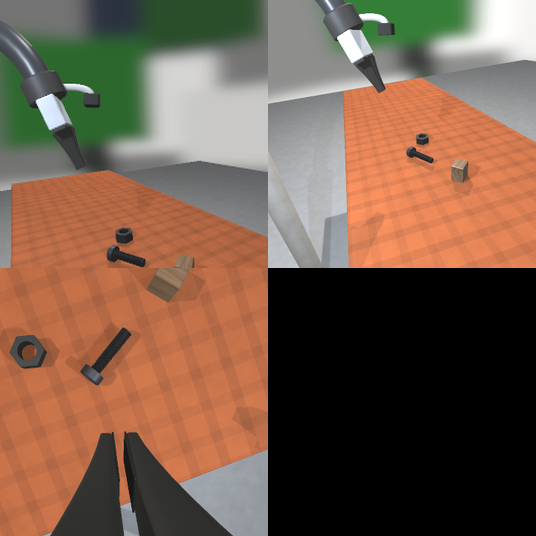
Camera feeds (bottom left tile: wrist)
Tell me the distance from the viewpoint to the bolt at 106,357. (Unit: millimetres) 294 mm
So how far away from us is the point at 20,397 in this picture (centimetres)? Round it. 29 cm
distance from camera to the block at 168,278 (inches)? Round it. 11 in
